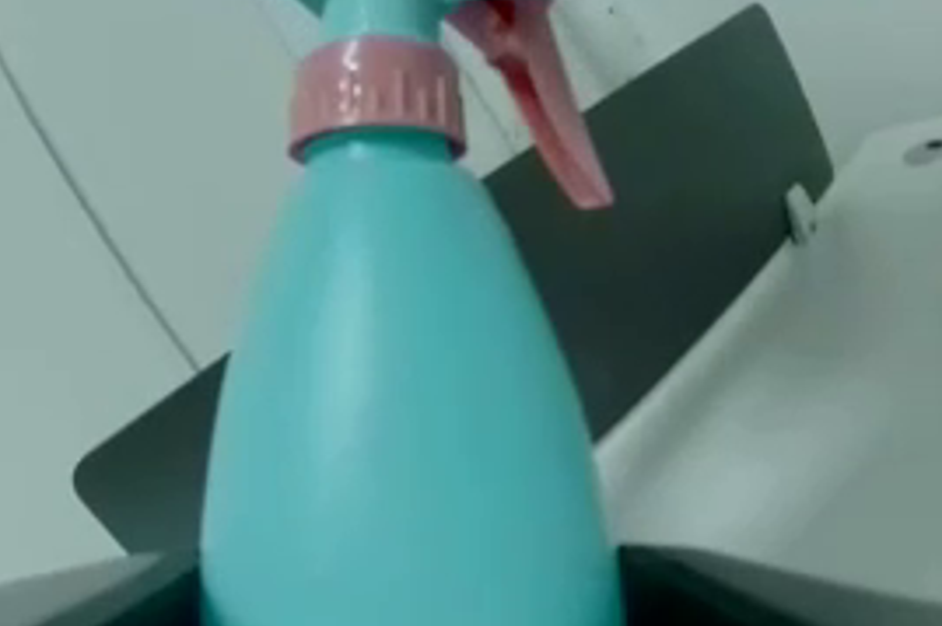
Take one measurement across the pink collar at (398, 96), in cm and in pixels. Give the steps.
Actual span ~ 3.3 cm
Edges: (291, 98), (459, 95)
Span in pixels = sqrt((459 - 291)**2 + (98 - 95)**2) = 168 px
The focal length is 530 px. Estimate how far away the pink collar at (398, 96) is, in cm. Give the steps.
Distance from the camera = focal length * actual span / span in pixels = 530 * 3.3 / 168 = 10.4 cm
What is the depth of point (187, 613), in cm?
8.4
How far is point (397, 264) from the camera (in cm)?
8.9
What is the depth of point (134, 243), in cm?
53.3
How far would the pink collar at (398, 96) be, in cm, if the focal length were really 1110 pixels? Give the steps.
Distance from the camera = focal length * actual span / span in pixels = 1110 * 3.3 / 168 = 21.8 cm
